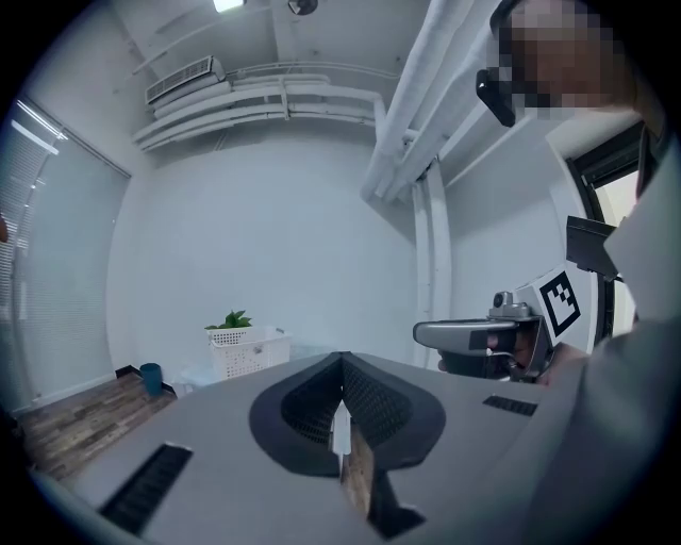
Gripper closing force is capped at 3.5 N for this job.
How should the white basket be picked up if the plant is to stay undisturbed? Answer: Lift it slowly and keep it level
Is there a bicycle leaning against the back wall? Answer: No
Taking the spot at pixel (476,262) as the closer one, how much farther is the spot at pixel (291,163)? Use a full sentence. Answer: The spot at pixel (291,163) is farther from the camera than the spot at pixel (476,262) by 21.7 inches.
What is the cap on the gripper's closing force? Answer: 3.5 N
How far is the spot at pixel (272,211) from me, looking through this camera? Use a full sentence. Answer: The spot at pixel (272,211) has a depth from the camera of 48.4 inches.
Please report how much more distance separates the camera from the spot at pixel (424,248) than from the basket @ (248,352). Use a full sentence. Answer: Depth-wise, the spot at pixel (424,248) exceeds the basket @ (248,352) by 15.5 inches.
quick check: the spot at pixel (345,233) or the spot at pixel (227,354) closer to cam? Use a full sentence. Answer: Between the spot at pixel (345,233) and the spot at pixel (227,354), the one that comes first in depth is the spot at pixel (227,354).
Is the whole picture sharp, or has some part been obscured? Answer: The top right is pixelated
